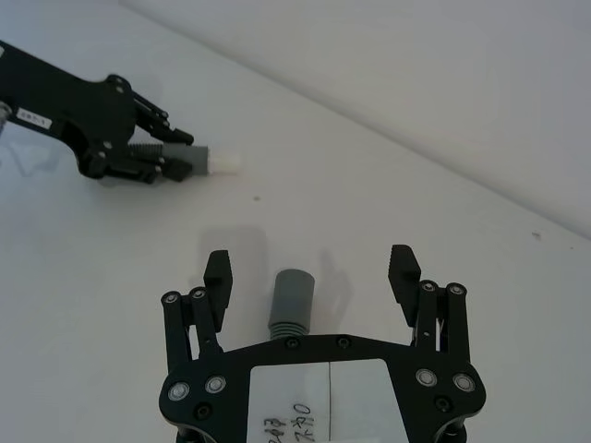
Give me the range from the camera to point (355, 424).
Approx. 94 millimetres.

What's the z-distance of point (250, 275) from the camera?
Approx. 289 millimetres.

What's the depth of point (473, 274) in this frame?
Approx. 324 millimetres.

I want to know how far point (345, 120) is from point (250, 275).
Approx. 233 millimetres.

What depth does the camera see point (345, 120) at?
Approx. 427 millimetres.

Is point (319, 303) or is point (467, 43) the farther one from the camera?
Point (467, 43).

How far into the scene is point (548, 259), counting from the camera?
Approx. 349 millimetres.

